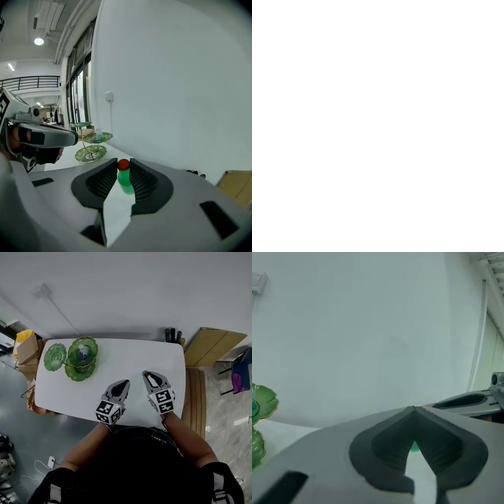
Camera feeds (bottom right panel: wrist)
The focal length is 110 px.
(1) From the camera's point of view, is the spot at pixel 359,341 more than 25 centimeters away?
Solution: yep
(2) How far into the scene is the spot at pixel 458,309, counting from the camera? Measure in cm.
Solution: 72.8 centimeters
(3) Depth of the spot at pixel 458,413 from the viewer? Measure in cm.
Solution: 12.9 centimeters
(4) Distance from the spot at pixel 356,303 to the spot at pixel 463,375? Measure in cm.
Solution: 125.7 centimeters
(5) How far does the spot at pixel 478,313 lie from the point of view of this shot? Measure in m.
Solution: 0.897 meters
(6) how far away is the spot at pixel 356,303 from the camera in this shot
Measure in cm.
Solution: 47.4 centimeters
